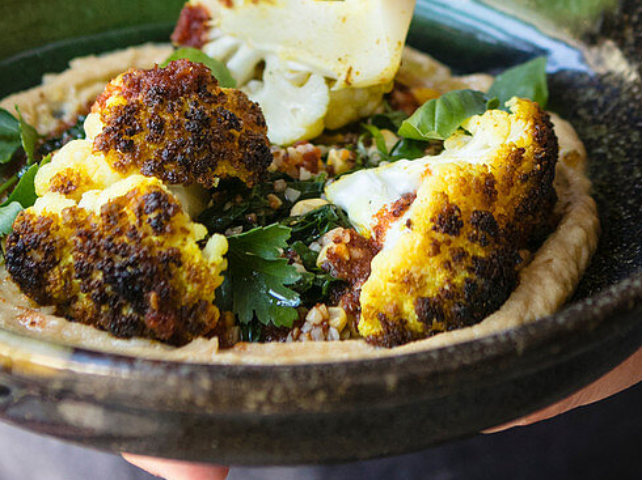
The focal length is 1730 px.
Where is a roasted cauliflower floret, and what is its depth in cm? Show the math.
Pixel: (453, 225)
Opposite edges: (360, 334), (545, 115)
Size in the image = √((545 − 360)² + (334 − 115)²) = 287 px
True size ≈ 6.4 cm
Depth = focal length × true size ÷ size in the image = 1730 × 6.4 ÷ 287 = 38.6 cm
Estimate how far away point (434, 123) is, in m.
0.43
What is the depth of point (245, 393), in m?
0.32
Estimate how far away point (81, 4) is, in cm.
49.6
